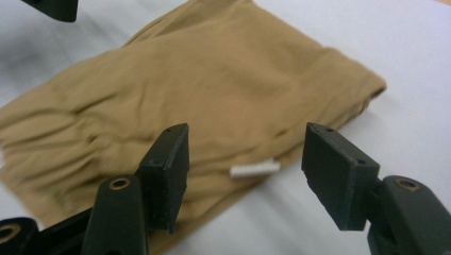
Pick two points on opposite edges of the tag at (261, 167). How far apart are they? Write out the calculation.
Actual span ≈ 3.2 cm
Edge pixels: (230, 174), (280, 164)
Apparent span = √((280 - 230)² + (174 - 164)²) = 51 px
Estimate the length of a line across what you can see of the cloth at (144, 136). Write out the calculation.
Actual span ≈ 23.3 cm
Edge pixels: (34, 214), (297, 30)
Apparent span = √((297 - 34)² + (214 - 30)²) = 321 px
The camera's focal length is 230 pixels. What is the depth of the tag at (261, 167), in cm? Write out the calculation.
Depth = focal length · actual span / apparent span = 230 · 3.2 / 51 = 14.4 cm
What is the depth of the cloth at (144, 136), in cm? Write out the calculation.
Depth = focal length · actual span / apparent span = 230 · 23.3 / 321 = 16.7 cm
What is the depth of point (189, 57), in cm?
19.5
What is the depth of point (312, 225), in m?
0.134
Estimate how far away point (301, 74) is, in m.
0.181
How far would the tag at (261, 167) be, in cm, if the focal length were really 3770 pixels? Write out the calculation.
Depth = focal length · actual span / apparent span = 3770 · 3.2 / 51 = 236.5 cm
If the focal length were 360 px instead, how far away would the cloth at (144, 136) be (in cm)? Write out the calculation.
Depth = focal length · actual span / apparent span = 360 · 23.3 / 321 = 26.1 cm
